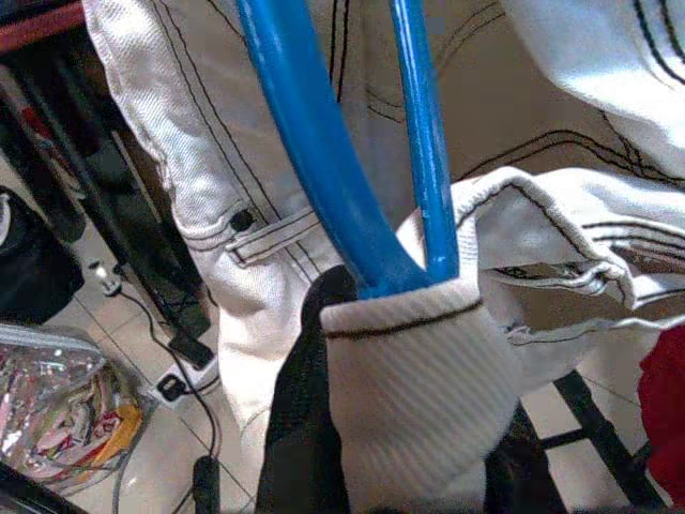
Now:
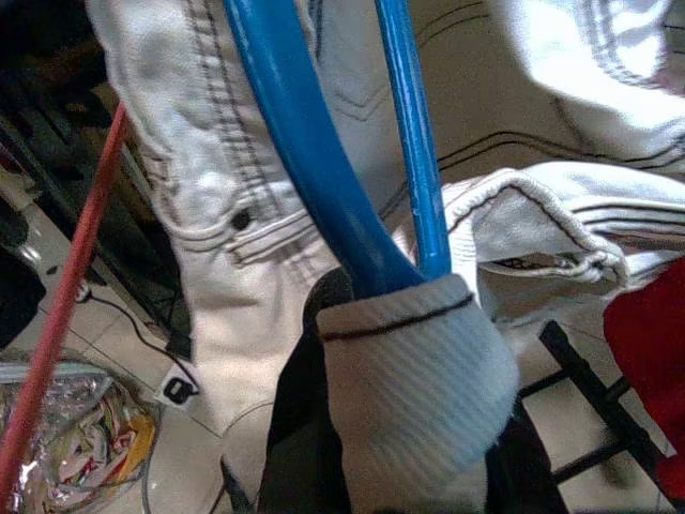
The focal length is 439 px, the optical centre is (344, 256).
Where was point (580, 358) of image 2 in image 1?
[604, 418]
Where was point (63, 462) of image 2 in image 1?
[46, 433]
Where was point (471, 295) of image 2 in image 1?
on the gripper
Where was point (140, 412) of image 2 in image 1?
[132, 403]
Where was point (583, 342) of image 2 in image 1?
[611, 402]
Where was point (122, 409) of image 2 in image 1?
[113, 395]
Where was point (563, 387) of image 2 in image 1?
[580, 448]
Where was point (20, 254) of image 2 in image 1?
[70, 247]
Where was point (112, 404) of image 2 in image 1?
[104, 387]
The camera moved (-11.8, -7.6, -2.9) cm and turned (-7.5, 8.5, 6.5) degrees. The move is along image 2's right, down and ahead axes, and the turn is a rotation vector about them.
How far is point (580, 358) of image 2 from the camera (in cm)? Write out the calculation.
Same point in image 1: (604, 418)
Lens distortion: small
Without the rotation = (604, 418) rotated by (7.5, -8.5, -6.5) degrees = (527, 323)
Shift in x = 527 − 580 = -53 px
Pixels from centre = 527 − 344 = 183 px
Depth = (focal length × move right − pixels from centre × move ahead) / shift = (439 × (-11.8) − 183 × (-2.9)) / (-53) = (-5180.2 − (-530.7)) / (-53) = -4649.5 / (-53) = 87.7 cm
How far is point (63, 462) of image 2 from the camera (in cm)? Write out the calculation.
Same point in image 1: (46, 433)
Lens distortion: small
Without the rotation = (46, 433) rotated by (7.5, -8.5, -6.5) degrees = (-20, 423)
Shift in x = -20 − 63 = -83 px
Pixels from centre = -20 − 344 = -364 px
Depth = (focal length × move right − pixels from centre × move ahead) / shift = (439 × (-11.8) − (-364) × (-2.9)) / (-83) = (-5180.2 − 1055.6) / (-83) = -6235.8 / (-83) = 75.1 cm
